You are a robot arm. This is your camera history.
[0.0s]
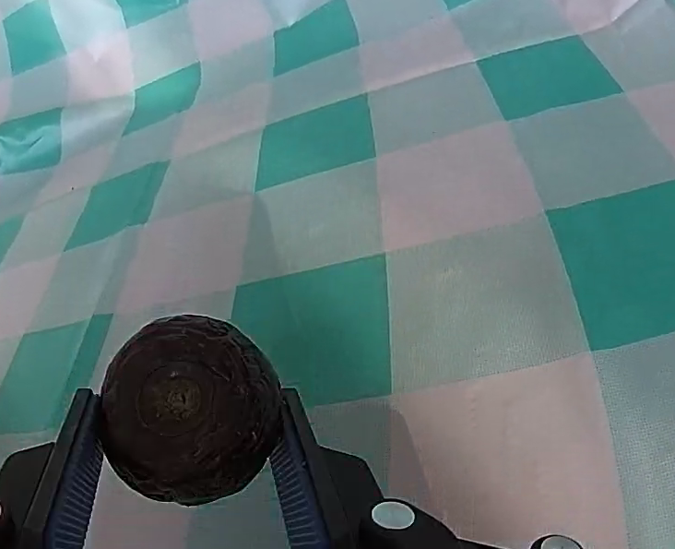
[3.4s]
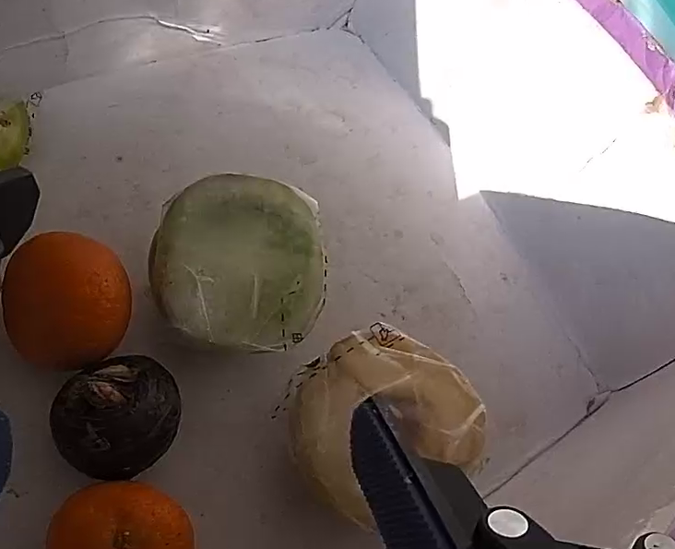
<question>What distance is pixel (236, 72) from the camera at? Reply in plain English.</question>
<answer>261 mm, roughly.</answer>
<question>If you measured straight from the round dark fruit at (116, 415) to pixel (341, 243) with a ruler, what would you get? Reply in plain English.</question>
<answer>Around 118 mm, point to point.</answer>
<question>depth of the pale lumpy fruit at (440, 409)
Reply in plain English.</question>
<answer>Its depth is about 173 mm.</answer>
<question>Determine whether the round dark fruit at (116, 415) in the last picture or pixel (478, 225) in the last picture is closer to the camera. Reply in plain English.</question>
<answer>That would be the round dark fruit at (116, 415) in the last picture.</answer>
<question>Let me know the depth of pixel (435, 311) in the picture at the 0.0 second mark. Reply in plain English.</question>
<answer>It's roughly 168 mm from the lens.</answer>
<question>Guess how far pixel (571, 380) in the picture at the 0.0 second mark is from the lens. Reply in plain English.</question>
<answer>It's 137 mm away.</answer>
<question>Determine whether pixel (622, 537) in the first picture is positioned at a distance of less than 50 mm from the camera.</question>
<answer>no</answer>
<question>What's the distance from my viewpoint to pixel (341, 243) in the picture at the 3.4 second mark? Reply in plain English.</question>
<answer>The depth is 232 mm.</answer>
